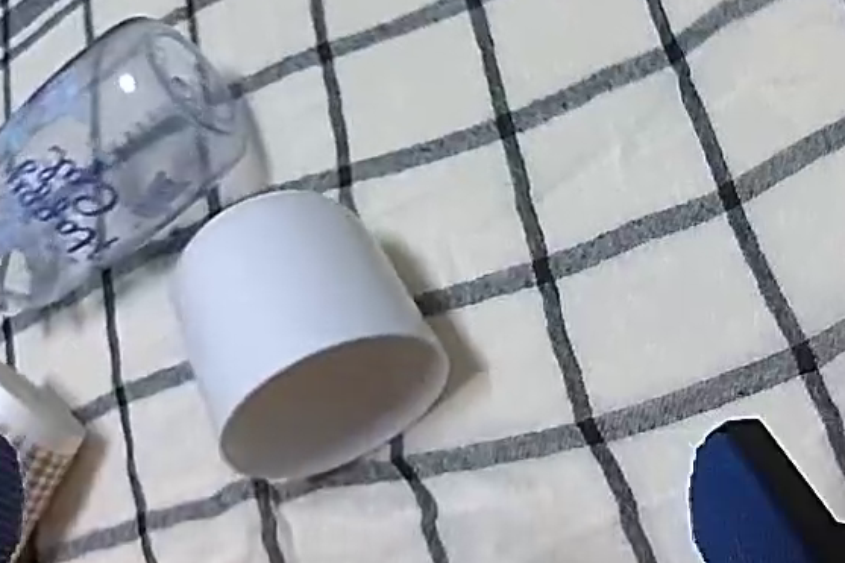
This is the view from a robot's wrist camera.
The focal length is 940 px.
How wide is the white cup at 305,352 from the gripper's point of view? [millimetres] 64 millimetres
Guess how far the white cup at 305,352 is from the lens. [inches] 8.9 inches
